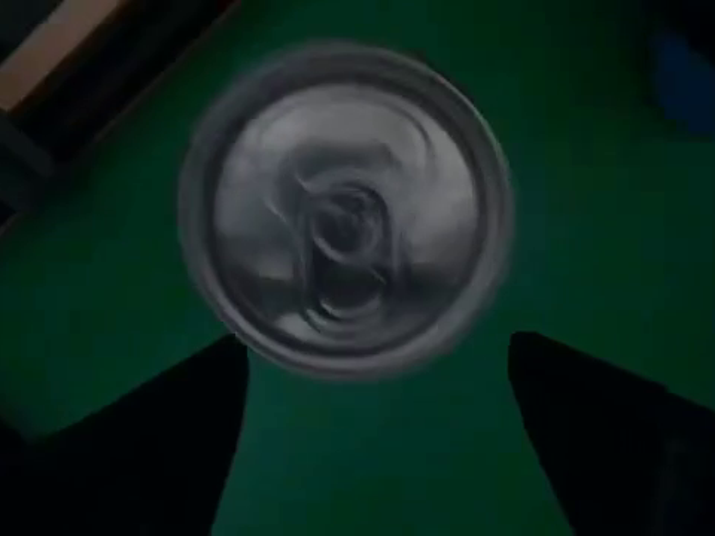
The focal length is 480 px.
Could you check if the surface at column 265, row 362 is closer to the camera than 100 mm?
1: No 2: Yes
1
Is the surface at column 525, row 73 out past 300 mm from the camera?
1: Yes 2: No
2
Estimate depth: the surface at column 148, row 389.
1: 273 mm 2: 177 mm 3: 74 mm 4: 114 mm
3
which is deeper the surface at column 626, row 362 or the surface at column 166, row 168
1: the surface at column 166, row 168 2: the surface at column 626, row 362
2
Estimate the real-world distance between the surface at column 517, row 78 and the surface at column 166, row 168.
1: 39 mm 2: 77 mm 3: 151 mm
3
i need the depth for the surface at column 517, row 78
1: 95 mm 2: 204 mm
2
How far off is the surface at column 581, row 151 from whoever took this picture?
1: 66 mm 2: 212 mm 3: 118 mm
2
